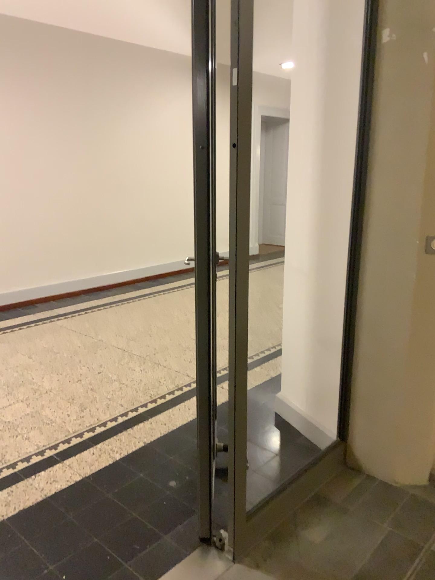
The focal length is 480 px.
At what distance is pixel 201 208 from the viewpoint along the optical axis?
1658 mm

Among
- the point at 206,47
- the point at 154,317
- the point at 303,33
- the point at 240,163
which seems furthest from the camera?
the point at 154,317

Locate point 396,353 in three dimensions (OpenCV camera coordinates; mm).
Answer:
(832, 323, 2225)

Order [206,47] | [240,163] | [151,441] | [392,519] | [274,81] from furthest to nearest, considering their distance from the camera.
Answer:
[274,81] → [151,441] → [392,519] → [240,163] → [206,47]

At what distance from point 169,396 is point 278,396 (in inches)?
29.7

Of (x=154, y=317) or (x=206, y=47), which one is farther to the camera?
(x=154, y=317)

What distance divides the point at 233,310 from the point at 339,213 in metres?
0.91

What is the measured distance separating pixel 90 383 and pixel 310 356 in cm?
163

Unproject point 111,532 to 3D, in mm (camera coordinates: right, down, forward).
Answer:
(-442, 1041, 2014)

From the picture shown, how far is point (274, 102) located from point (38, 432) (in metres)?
2.94

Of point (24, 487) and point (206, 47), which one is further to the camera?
point (24, 487)

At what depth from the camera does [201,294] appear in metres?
1.74

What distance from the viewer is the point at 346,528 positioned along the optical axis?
2.04m

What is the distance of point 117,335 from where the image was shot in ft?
14.4

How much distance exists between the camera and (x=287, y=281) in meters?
2.72

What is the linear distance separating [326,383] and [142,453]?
1.05m

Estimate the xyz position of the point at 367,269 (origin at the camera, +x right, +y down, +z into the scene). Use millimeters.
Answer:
(703, -65, 2248)

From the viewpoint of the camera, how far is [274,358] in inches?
73.7

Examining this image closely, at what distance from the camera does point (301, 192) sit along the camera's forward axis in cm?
264

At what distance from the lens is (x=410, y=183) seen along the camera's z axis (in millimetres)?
2051

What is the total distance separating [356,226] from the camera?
2.27m

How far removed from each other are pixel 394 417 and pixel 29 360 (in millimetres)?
2790

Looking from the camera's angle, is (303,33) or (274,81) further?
(274,81)
